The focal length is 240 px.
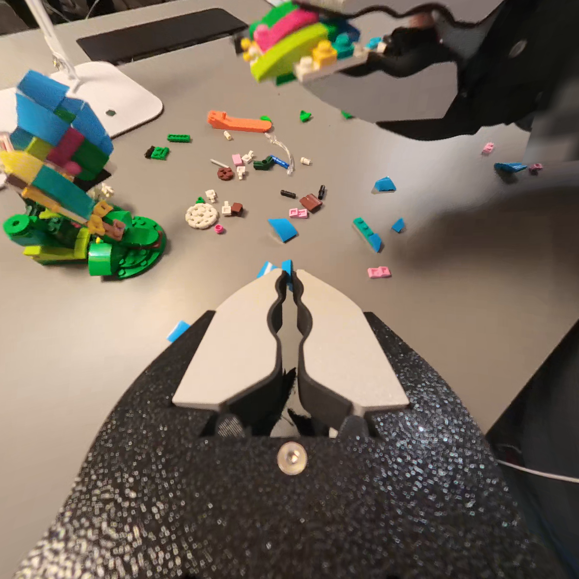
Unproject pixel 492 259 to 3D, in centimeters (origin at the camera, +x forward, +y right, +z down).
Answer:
(21.6, 18.1, -2.6)

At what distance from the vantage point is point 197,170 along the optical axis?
0.26 m

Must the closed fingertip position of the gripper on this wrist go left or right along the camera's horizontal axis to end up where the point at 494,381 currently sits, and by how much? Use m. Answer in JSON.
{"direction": "right", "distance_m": 0.143}

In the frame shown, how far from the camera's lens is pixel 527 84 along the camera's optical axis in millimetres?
129

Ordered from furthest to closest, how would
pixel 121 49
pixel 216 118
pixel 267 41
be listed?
pixel 121 49 > pixel 216 118 > pixel 267 41

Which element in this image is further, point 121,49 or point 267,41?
point 121,49

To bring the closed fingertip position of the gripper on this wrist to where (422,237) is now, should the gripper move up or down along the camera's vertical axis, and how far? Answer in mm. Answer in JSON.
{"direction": "up", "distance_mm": 39}

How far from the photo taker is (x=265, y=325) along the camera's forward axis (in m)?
0.09

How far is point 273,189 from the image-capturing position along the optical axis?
0.25 meters

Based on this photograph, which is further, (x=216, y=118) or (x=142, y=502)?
(x=216, y=118)

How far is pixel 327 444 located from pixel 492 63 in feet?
0.60

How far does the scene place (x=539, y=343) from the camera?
0.602 feet

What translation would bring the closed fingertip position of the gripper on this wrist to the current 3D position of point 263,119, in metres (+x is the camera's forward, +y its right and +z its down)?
(0.149, -0.032, -0.195)

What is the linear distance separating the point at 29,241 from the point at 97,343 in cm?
8.8

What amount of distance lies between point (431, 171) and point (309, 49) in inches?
8.78

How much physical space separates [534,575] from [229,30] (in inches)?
24.23

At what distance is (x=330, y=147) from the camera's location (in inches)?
10.98

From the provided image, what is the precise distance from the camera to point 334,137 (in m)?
0.29

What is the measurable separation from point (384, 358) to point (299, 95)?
14.77 inches

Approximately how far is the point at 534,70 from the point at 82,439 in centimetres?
32.0

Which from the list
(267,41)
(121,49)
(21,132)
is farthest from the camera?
(121,49)

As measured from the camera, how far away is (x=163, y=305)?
7.39 inches

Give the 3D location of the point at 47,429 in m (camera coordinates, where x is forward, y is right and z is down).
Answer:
(0.149, -0.148, 0.086)

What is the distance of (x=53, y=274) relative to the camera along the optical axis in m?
0.20

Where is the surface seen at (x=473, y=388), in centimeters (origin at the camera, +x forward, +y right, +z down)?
(16.8, 12.7, 6.8)

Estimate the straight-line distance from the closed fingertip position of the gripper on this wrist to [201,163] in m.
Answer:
0.20
